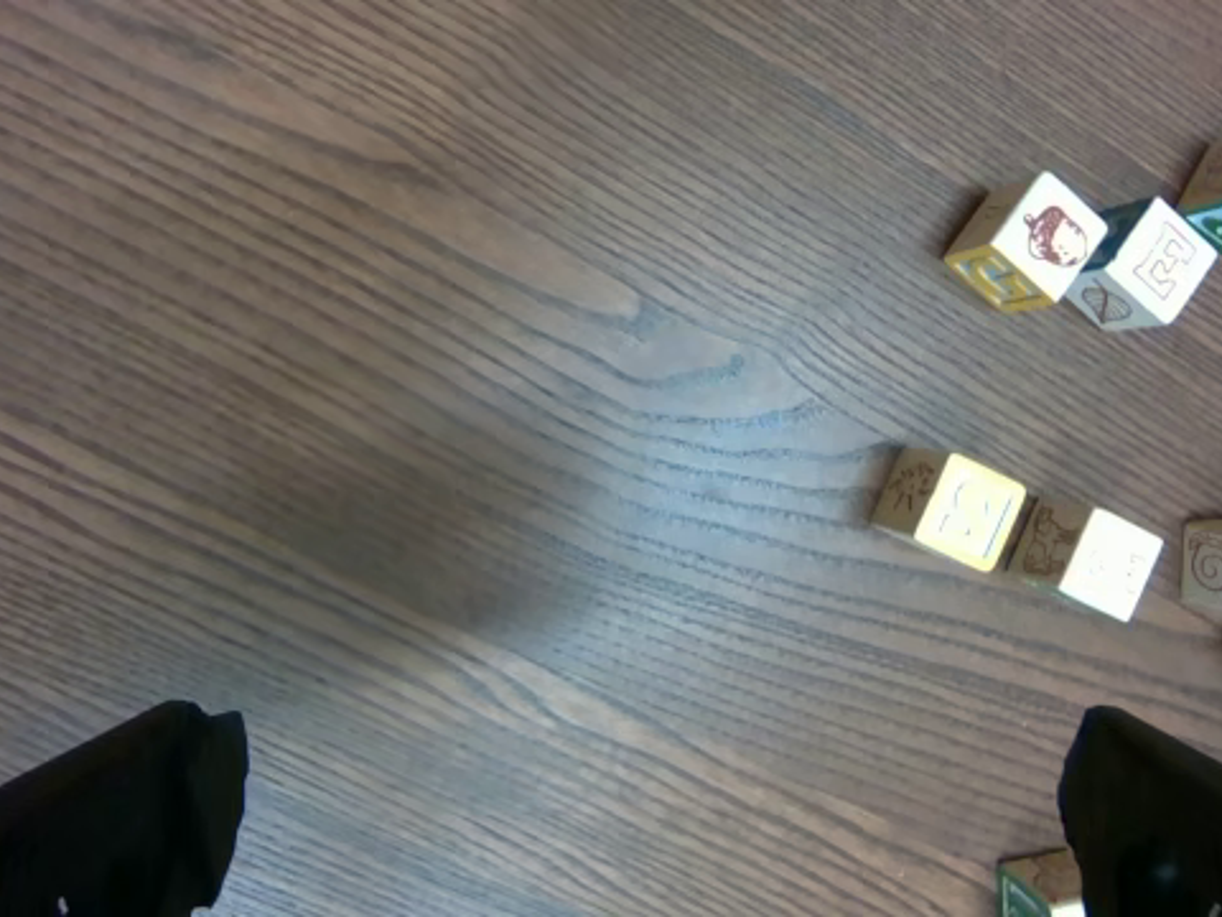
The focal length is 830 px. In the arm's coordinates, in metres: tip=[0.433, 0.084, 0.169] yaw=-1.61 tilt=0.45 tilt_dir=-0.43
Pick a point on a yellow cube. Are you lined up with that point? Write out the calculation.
Yellow cube: at (950, 505)
Going straight down, the gripper lands at: (519, 539)
Error right in the picture ≈ 0.133 m
Error up in the picture ≈ 0.013 m
Picture right, in the arm's axes = (cos(yaw), sin(yaw)) = (cos(-1.61), sin(-1.61)) = (-0.039, -0.999)
Picture up, in the arm's axes = (-sin(yaw), cos(yaw)) = (0.999, -0.039)
Move = error right × picture right + error up × picture up = 0.133 × (-0.039, -0.999) + 0.013 × (0.999, -0.039) = (0.008, -0.133) m
Target = tip + move = (0.433, 0.084) + (0.008, -0.133) = (0.441, -0.049) m
Length of the move = √(0.008² + (-0.133)²) = 0.133 m
Lined up (within 0.02 m)? 0.133 ≥ 0.02, so no
